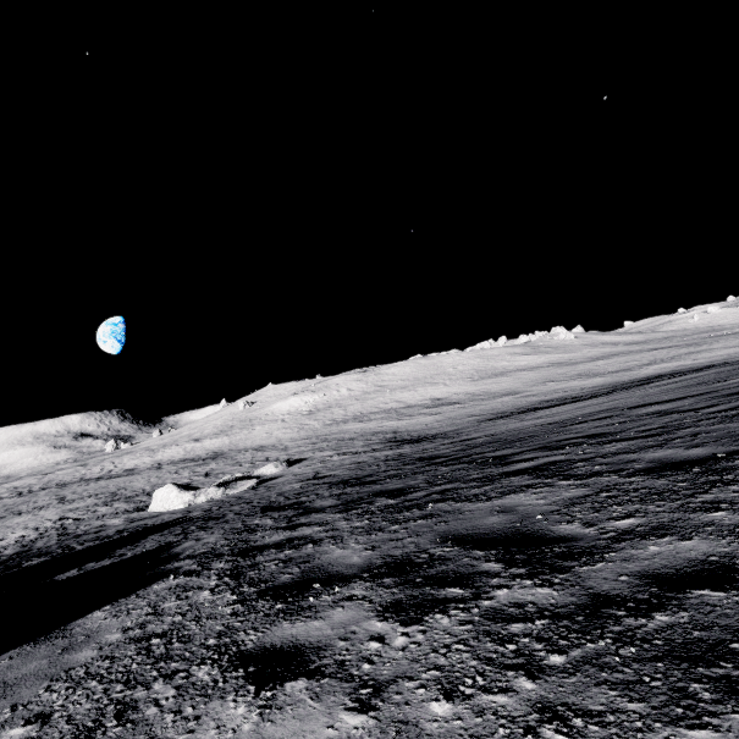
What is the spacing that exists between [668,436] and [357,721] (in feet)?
20.3

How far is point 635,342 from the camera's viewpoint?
253ft

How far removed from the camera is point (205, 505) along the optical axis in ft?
51.5

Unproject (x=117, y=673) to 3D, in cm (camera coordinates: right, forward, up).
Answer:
(-167, 261, -203)

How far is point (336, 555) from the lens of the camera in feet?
13.2

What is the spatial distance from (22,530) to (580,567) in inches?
1205

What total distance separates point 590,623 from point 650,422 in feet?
24.4

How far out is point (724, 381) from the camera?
39.5 feet

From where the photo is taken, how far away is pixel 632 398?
14.7m

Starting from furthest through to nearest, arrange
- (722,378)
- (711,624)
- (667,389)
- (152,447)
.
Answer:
(152,447) > (667,389) > (722,378) > (711,624)

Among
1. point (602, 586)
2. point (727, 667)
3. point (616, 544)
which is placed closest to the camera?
point (727, 667)

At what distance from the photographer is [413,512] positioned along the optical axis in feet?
16.7

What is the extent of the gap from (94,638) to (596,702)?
3.94 metres

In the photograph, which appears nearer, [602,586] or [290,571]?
[602,586]

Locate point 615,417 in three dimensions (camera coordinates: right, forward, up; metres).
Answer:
(6.38, 10.15, -1.26)

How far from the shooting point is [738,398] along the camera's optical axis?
787 centimetres

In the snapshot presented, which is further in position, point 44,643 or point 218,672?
point 44,643

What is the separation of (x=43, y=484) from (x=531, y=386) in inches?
2596

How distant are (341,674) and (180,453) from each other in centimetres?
5931

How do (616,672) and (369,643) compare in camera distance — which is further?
(369,643)

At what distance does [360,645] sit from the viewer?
2.19 metres

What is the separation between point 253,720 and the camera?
179cm

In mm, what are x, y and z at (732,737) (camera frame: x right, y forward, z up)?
(1083, 1168, -1100)
